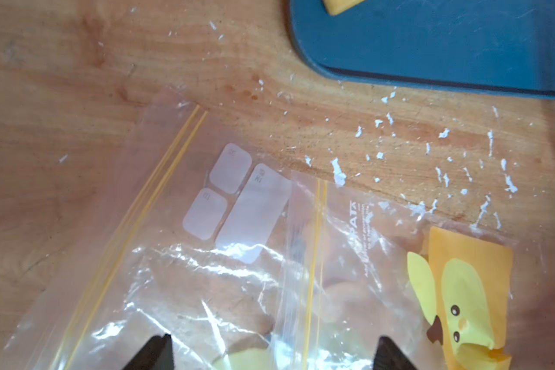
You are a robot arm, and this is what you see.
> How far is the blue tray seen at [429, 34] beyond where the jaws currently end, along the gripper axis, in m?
approximately 0.180 metres
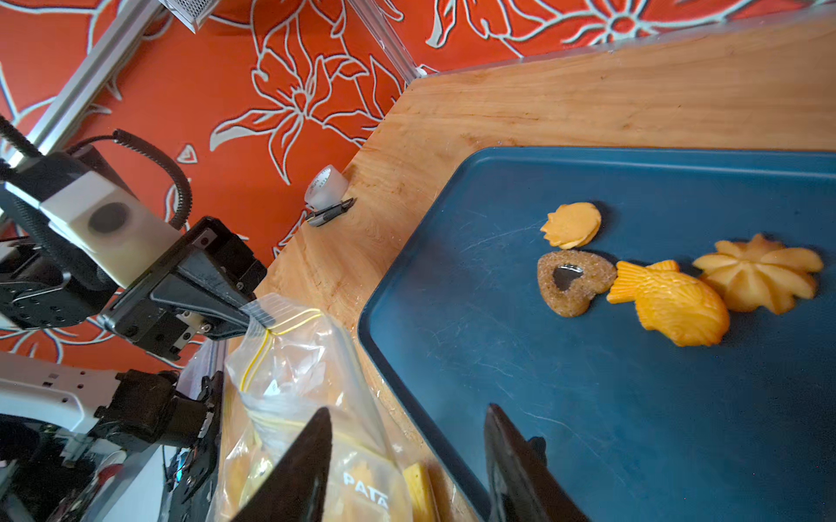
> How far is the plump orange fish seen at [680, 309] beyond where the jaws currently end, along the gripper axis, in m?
approximately 0.070 metres
